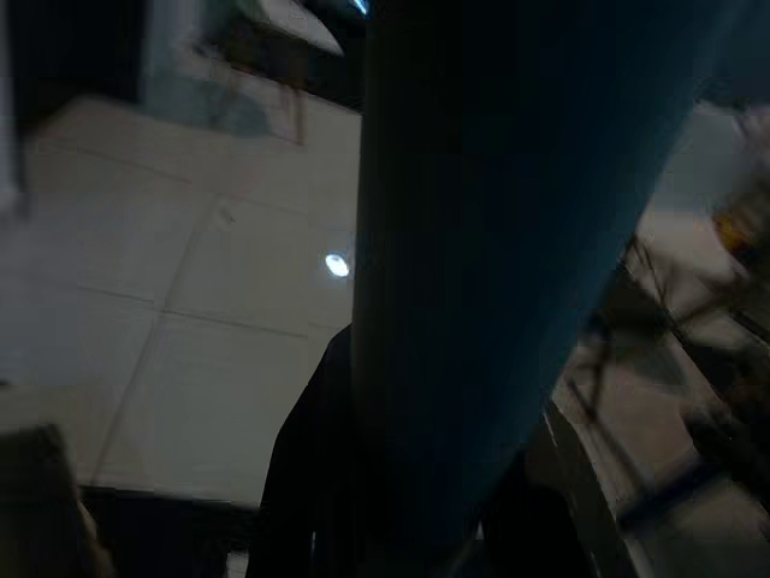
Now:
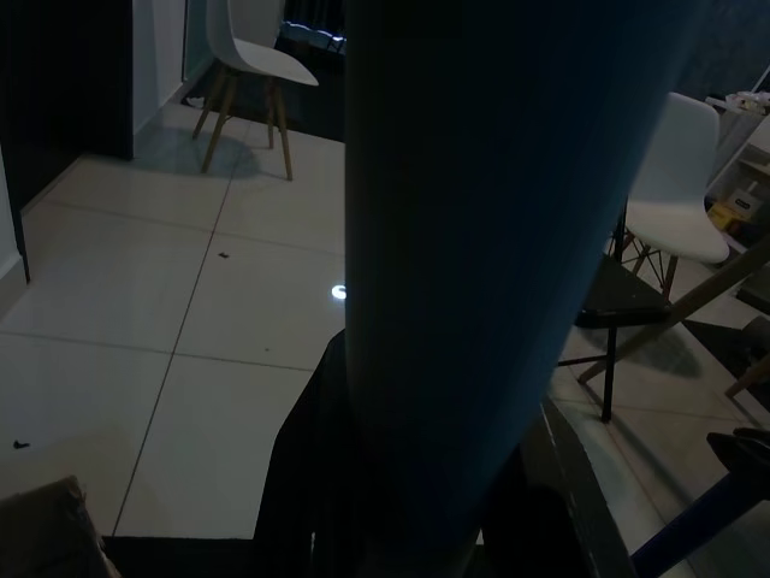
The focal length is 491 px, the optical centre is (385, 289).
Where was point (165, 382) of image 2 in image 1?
[154, 337]
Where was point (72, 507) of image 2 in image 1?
[50, 455]
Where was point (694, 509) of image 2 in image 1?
moved
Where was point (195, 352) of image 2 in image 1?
[187, 310]
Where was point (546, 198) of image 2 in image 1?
on the gripper
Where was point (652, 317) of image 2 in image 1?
[650, 327]
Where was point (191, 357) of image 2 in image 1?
[183, 314]
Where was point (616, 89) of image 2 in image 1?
on the gripper
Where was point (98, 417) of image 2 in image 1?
[82, 365]
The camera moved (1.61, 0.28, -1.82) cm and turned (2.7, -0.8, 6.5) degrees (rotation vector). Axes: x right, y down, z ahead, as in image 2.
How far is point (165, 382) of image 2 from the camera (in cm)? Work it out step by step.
Match in image 1: (154, 337)
Lens distortion: small
With the camera's turn undone = (154, 337) rotated by (-2.7, 0.8, -6.5) degrees = (169, 386)
Disparity in x = 169 - 165 = 4 px, too small to triangulate
Depth by eye ~ 98.3 cm
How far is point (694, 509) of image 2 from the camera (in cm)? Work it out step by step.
Match in image 1: it moved, so can't triangulate
Depth by eye ~ 36.3 cm
